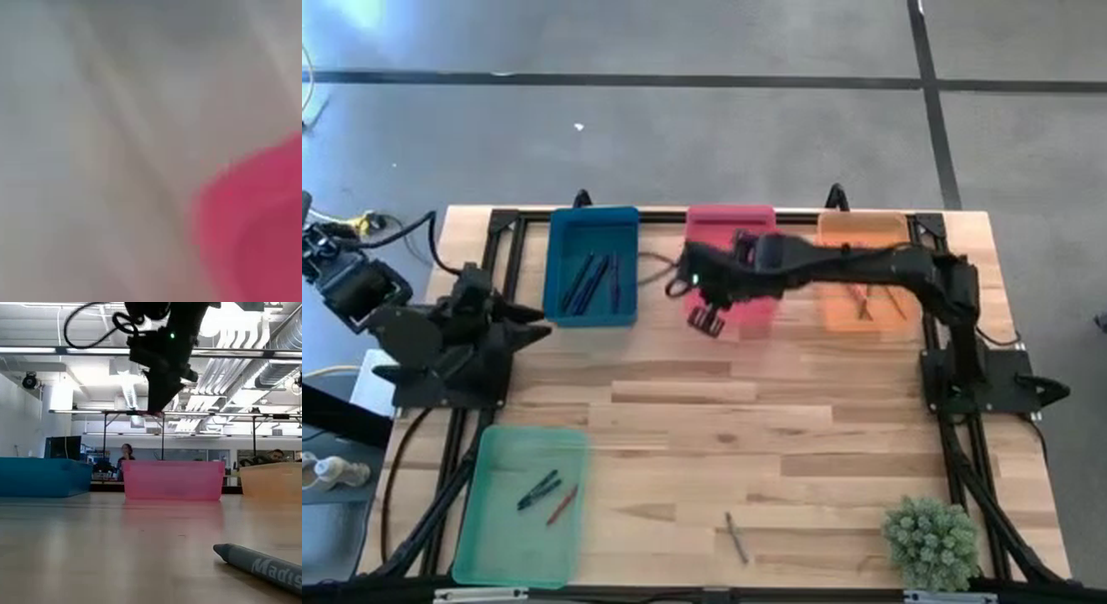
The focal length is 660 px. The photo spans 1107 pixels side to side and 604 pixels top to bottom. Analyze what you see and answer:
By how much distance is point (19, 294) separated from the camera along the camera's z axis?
0.856ft

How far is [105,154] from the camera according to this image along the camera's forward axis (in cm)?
27.3

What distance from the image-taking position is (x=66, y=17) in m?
0.287

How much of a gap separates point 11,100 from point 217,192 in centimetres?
8.5

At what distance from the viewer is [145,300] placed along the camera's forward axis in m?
0.258

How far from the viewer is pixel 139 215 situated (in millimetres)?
266

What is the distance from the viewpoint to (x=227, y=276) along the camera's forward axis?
0.257 metres

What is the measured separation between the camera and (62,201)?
10.58 inches

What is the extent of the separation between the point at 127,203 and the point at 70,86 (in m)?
0.051

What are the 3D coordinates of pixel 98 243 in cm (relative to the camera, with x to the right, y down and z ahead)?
(-1.9, 3.5, 26.4)

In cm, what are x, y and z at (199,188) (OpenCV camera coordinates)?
(1.9, 1.5, 26.7)

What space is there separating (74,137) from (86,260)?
48 mm

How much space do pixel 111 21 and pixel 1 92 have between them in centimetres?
5.1

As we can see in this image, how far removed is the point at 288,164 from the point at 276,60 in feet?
0.149

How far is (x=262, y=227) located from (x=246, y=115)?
0.154ft

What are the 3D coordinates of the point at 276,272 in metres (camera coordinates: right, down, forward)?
(0.048, 0.047, 0.256)

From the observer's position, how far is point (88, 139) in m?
0.274

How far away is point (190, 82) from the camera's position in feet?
0.913
